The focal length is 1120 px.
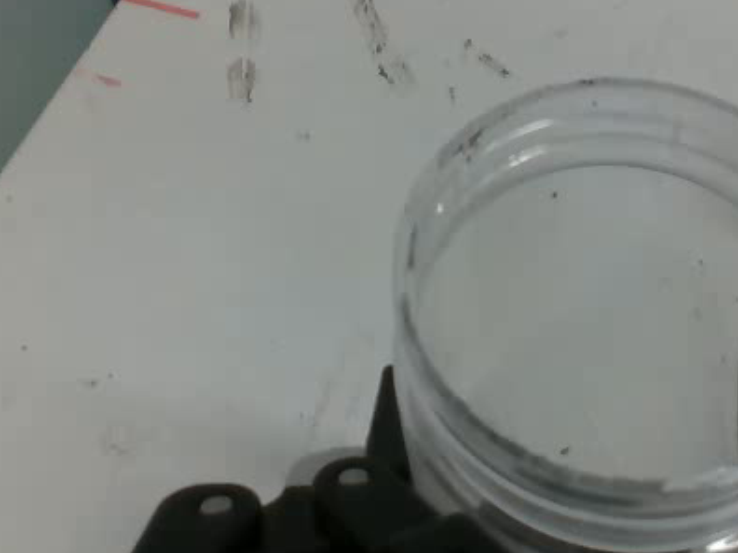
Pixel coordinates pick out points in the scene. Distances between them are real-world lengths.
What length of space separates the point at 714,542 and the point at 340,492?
4.9 centimetres

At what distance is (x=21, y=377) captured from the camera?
1.138 feet

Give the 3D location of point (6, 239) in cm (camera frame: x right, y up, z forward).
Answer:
(-11.8, 1.2, 37.5)

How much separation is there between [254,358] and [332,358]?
0.024m

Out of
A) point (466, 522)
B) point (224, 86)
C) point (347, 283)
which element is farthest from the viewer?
point (224, 86)

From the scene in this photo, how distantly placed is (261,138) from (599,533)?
10.68 inches

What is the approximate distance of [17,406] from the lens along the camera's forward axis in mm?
341

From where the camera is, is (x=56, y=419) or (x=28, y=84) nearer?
(x=56, y=419)

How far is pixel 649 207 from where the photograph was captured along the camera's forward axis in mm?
185

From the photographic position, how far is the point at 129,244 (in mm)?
372

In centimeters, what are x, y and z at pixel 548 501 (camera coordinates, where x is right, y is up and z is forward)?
(2.3, -2.9, 14.4)

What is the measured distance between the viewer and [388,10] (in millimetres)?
425

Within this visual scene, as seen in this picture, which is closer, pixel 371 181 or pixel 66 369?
pixel 66 369

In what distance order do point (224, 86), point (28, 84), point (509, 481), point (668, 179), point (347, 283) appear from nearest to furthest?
point (509, 481) → point (668, 179) → point (347, 283) → point (224, 86) → point (28, 84)

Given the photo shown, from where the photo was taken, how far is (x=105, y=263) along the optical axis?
14.50 inches

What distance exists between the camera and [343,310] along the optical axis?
355mm

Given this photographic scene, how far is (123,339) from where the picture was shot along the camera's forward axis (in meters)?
0.352

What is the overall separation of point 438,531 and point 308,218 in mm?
261

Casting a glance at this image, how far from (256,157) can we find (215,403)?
94 millimetres

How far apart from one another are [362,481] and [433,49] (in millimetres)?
294

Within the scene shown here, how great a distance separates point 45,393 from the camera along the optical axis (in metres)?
0.343

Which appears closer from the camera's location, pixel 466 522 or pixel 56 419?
pixel 466 522

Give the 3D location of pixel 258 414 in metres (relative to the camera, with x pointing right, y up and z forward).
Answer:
(-0.033, -0.041, 0.337)
